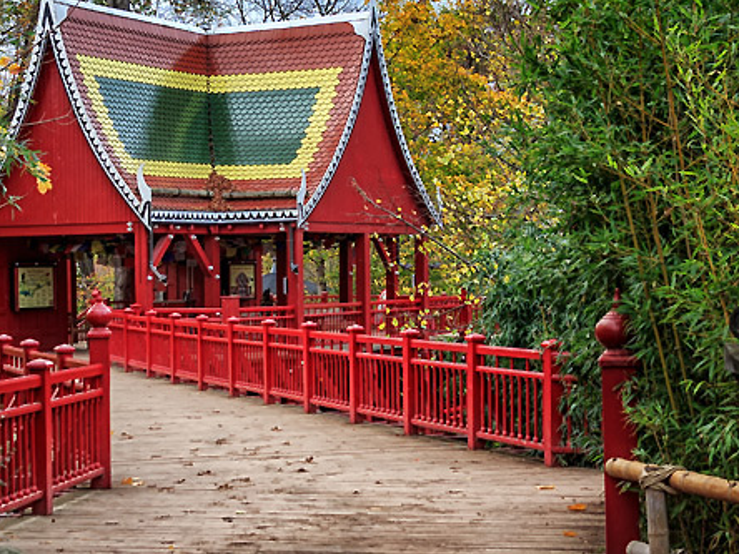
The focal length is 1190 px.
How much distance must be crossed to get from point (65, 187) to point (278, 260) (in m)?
5.66

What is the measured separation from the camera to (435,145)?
30659 mm

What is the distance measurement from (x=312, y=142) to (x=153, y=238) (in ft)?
11.7

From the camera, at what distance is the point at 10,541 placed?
26.8 feet

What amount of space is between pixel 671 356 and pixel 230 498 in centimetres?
465

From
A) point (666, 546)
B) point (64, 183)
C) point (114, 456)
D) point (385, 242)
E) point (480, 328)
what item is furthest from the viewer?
point (385, 242)

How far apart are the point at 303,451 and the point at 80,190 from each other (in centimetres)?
1068

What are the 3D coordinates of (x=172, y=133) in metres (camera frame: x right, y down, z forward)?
(-3.79, -2.75, 22.68)

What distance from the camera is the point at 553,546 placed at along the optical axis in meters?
8.11

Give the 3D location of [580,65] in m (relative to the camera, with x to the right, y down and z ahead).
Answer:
(1.08, -1.09, 6.38)

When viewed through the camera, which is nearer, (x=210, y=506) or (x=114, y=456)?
(x=210, y=506)

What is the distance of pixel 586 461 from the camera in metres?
11.4

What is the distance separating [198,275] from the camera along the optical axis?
2727 cm

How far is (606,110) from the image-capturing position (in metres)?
6.32

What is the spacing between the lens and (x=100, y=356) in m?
10.3

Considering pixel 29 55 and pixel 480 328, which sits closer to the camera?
pixel 480 328

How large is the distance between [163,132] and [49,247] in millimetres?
3314

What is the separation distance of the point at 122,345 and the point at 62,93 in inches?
190

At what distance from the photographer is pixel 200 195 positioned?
21928mm

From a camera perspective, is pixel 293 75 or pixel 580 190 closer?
pixel 580 190

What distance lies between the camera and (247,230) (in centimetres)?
2237

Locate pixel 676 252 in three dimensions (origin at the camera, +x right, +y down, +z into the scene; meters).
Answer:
(1.52, -0.12, 6.16)

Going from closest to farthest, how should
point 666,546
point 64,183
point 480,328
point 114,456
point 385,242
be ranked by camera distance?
point 666,546 < point 114,456 < point 480,328 < point 64,183 < point 385,242
